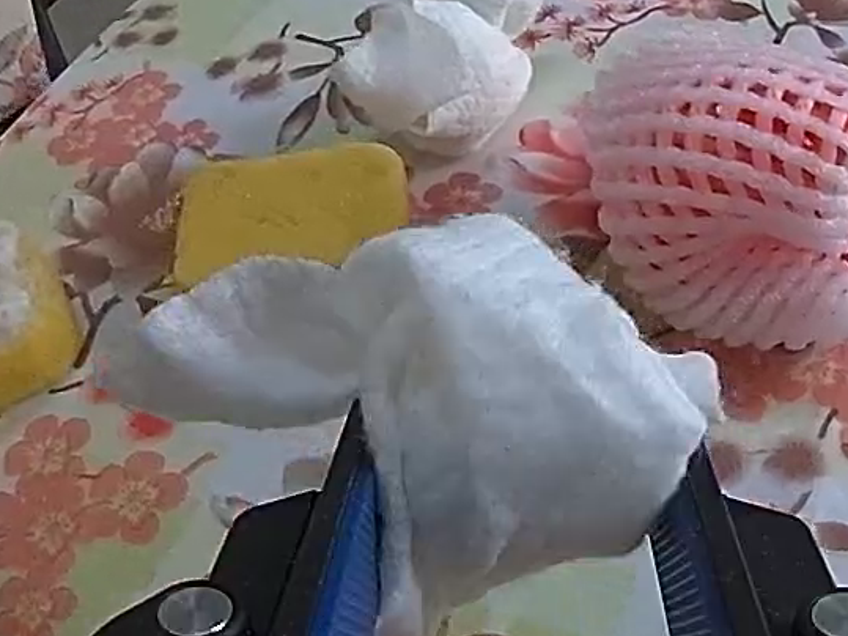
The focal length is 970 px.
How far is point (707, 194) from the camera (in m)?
0.23
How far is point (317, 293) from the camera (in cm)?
11.7
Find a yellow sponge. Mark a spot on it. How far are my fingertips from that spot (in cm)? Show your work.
Where the fingertips would meet: pixel (523, 463), depth ≈ 12.9 cm
Yellow sponge: pixel (313, 202), depth ≈ 27.2 cm
Ahead = object depth - fingertip depth = 27.2 - 12.9 = 14.3 cm
Right of the fingertips ≈ -5.8 cm
Down from the fingertips ≈ -3.5 cm
Distance = sqrt(ahead^2 + right^2 + down^2) = sqrt(14.3^2 + (-5.8)^2 + (-3.5)^2) = 15.8 cm
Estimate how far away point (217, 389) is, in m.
0.12
